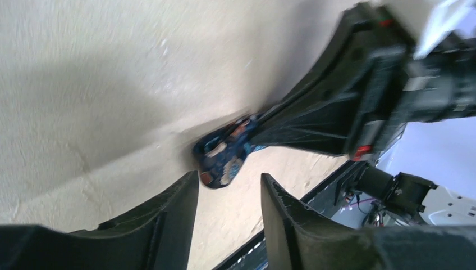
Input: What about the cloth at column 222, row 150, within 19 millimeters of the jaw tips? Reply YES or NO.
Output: NO.
